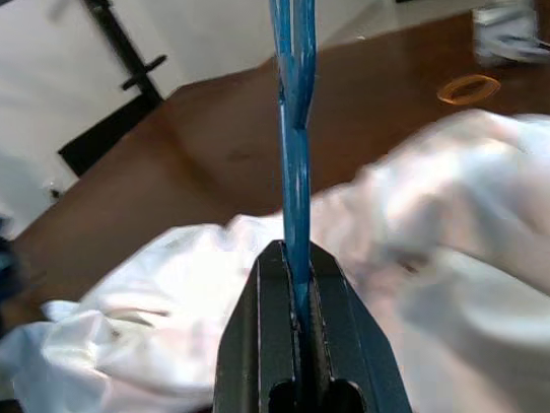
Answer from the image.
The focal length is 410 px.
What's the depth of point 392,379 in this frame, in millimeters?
69 millimeters.
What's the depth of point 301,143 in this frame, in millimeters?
89 millimeters.
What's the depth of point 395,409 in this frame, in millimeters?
64 millimeters.
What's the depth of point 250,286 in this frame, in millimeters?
83 millimeters.
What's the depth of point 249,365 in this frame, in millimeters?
69 millimeters.
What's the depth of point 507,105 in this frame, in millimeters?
314 millimeters.
